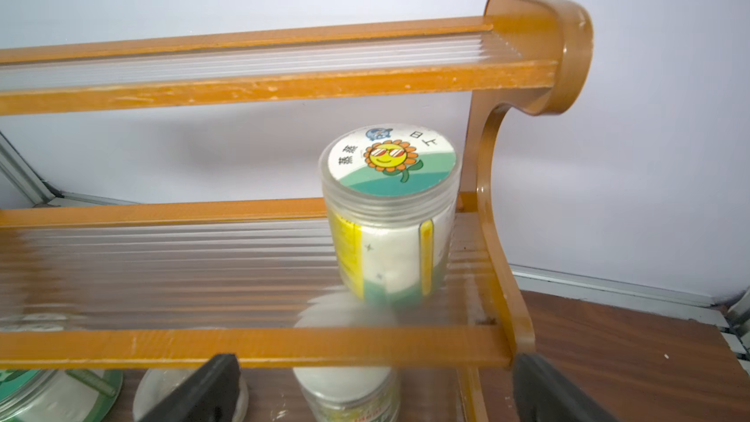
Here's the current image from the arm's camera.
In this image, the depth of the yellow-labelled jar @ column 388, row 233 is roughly 16 centimeters.
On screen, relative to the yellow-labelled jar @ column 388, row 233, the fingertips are lower.
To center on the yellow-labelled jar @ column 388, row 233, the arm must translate right.
